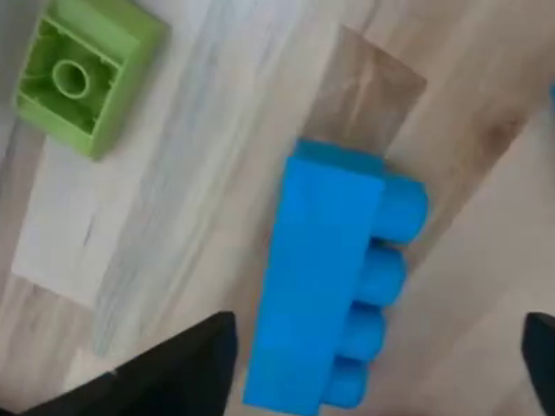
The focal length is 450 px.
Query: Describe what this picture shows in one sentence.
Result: A long blue toy brick lies on its side between two dark gripper fingers on a pale wood-grain surface, with a green toy brick at the upper left.
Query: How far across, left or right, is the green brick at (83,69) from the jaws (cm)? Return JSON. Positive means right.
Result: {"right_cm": -10.4}
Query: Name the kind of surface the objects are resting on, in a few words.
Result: A pale wood-grain surface
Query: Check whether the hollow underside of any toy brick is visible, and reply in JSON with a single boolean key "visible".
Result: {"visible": true}
